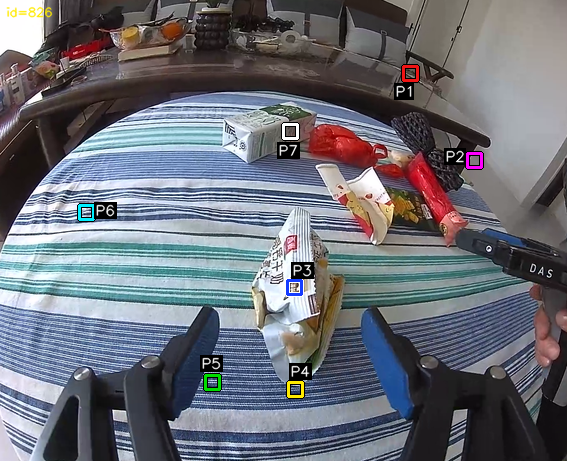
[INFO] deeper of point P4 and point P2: point P2
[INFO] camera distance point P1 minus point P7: 122.8 cm
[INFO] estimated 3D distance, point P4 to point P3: 6.5 cm
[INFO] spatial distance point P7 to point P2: 231.3 cm
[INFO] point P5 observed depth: 12.6 cm
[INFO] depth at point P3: 13.0 cm
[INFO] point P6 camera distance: 18.4 cm
